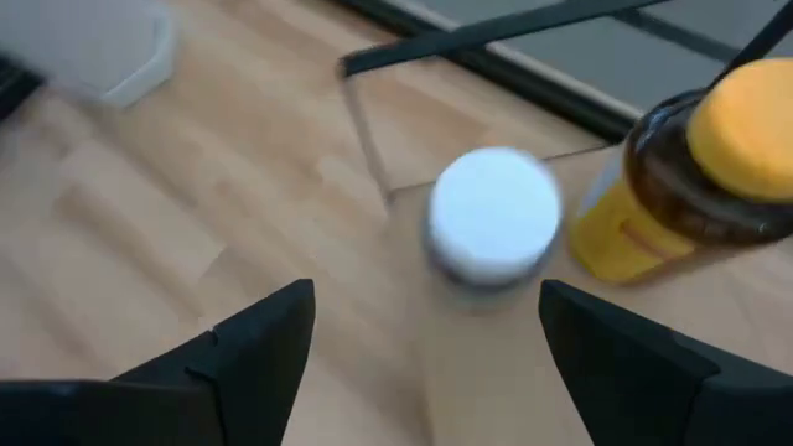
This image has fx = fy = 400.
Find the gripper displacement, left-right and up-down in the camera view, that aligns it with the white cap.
That's 2.8 centimetres to the right and 0.6 centimetres up.
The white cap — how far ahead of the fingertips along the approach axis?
5.0 centimetres.
